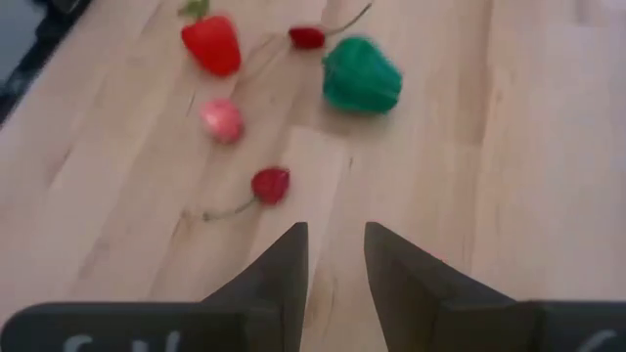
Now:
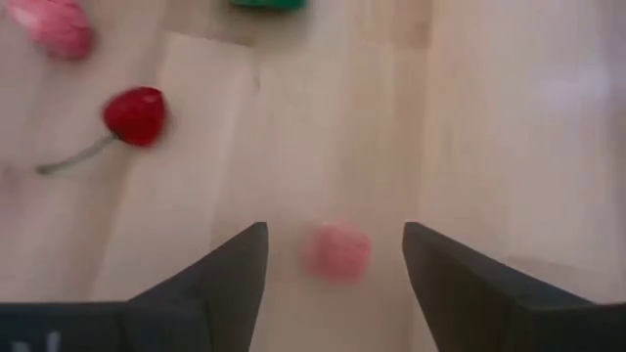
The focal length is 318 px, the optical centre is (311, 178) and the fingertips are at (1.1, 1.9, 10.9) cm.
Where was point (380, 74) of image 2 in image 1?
[443, 164]
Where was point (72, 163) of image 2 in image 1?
[230, 215]
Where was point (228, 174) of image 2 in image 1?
[328, 227]
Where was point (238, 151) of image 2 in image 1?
[335, 212]
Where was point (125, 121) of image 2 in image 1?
[266, 190]
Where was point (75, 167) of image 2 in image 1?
[227, 217]
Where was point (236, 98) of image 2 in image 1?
[336, 174]
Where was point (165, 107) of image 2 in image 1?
[289, 180]
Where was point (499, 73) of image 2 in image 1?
[543, 166]
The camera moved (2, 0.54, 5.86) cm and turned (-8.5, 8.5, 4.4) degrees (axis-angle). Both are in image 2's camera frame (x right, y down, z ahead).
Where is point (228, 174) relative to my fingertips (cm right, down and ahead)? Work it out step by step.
In image 1: (328, 227)
Lens distortion: small
Without the rotation = (328, 227) rotated by (8.5, -8.5, -4.4) degrees = (283, 180)
Disparity in x = 283 − 228 = 55 px
Pixels from centre = 283 − 311 = -28 px
Depth = (focal length × move right − pixels from centre × move ahead) ÷ disparity = (318 × 2 − (-28) × 5.86) ÷ 55 = (636 − (-164.08)) ÷ 55 = 800.08 ÷ 55 = 14.5 cm
Right of the camera = (x − centre x) × depth ÷ focal length = (228 − 311) × 14.5 ÷ 318 = -3.8 cm
Down from the camera = (y − centre y) × depth ÷ focal length = (174 − 178) × 14.5 ÷ 318 = -0.2 cm
From the fingertips = (right, down, depth) − fingertips = (-3.8, -0.2, 14.5) − (1.1, 1.9, 10.9) = (-4.9, -2.1, 3.6) cm
Is that point where the fingertips would close? no
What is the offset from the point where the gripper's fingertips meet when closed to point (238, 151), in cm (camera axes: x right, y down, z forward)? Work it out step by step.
In image 1: (335, 212)
Lens distortion: small
Without the rotation = (335, 212) rotated by (8.5, -8.5, -4.4) degrees = (288, 165)
Disparity in x = 288 − 238 = 50 px
Pixels from centre = 288 − 311 = -23 px
Depth = (focal length × move right − pixels from centre × move ahead) ÷ disparity = (318 × 2 − (-23) × 5.86) ÷ 50 = (636 − (-134.78)) ÷ 50 = 770.78 ÷ 50 = 15.4 cm
Right of the camera = (x − centre x) × depth ÷ focal length = (238 − 311) × 15.4 ÷ 318 = -3.5 cm
Down from the camera = (y − centre y) × depth ÷ focal length = (151 − 178) × 15.4 ÷ 318 = -1.3 cm
From the fingertips = (right, down, depth) − fingertips = (-3.5, -1.3, 15.4) − (1.1, 1.9, 10.9) = (-4.6, -3.2, 4.5) cm
Is that point where the fingertips would close? no
